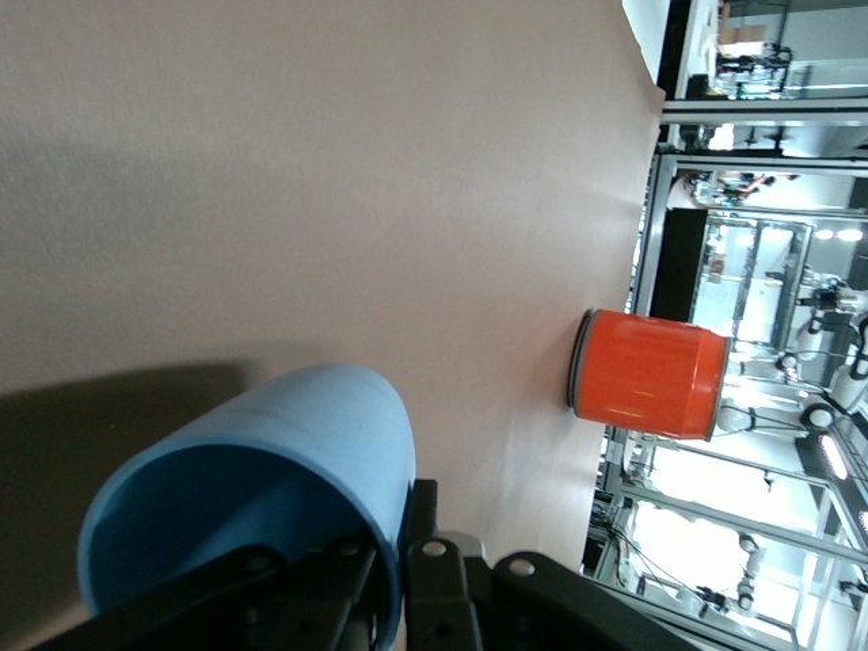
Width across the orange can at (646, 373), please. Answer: 199 mm
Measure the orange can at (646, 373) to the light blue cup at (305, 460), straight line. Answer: 701 mm
